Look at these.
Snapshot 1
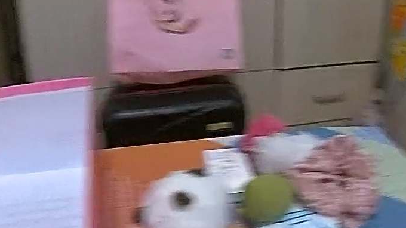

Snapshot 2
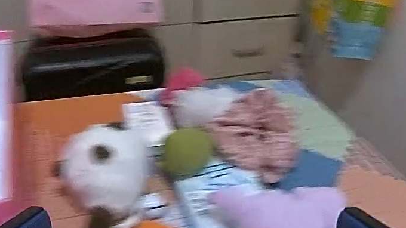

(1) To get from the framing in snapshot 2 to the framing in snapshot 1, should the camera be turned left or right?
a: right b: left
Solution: b
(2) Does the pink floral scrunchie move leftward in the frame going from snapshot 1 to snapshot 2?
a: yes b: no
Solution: a
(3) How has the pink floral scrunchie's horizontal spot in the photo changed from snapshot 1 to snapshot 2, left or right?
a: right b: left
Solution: b
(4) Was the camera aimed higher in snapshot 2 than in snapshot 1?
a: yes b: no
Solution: b
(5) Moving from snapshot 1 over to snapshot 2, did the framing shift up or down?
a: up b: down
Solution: b
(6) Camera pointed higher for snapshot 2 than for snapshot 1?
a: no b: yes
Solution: a
